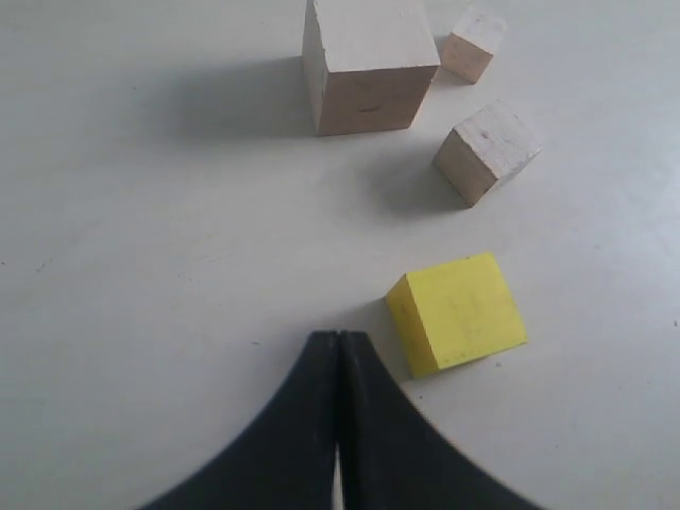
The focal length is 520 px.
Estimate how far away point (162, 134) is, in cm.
40.0
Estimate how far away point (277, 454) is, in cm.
7.0
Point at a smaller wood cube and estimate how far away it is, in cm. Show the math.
Pixel: (487, 149)
Endpoints: (448, 180), (521, 121)
Span in pixels = sqrt((521 - 448)^2 + (180 - 121)^2) = 94 px
Real span ≈ 6.6 cm
Distance from the camera = focal length * real span / span in pixels = 520 * 6.6 / 94 = 36.5 cm
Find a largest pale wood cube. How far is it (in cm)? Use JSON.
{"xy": [367, 65], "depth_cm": 34.5}
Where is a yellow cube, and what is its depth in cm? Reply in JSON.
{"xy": [458, 312], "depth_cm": 30.5}
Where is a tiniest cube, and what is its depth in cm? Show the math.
Pixel: (473, 43)
Endpoints: (451, 31), (493, 56)
Span in pixels = sqrt((493 - 451)^2 + (56 - 31)^2) = 49 px
Real span ≈ 3.9 cm
Distance from the camera = focal length * real span / span in pixels = 520 * 3.9 / 49 = 41.4 cm
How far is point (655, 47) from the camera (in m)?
0.498
